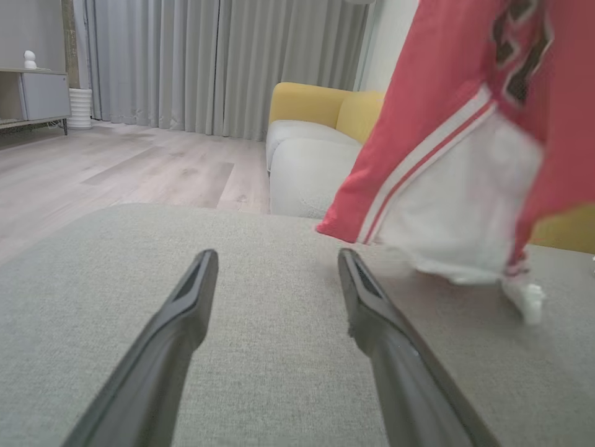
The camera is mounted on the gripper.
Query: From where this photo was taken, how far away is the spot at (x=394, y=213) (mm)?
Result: 275
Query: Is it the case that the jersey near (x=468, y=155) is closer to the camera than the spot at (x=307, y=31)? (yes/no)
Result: yes
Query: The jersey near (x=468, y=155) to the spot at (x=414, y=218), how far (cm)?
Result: 6.3
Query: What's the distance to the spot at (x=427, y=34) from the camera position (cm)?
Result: 21.4
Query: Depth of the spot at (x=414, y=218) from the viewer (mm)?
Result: 264
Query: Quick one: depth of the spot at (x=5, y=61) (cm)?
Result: 206.9
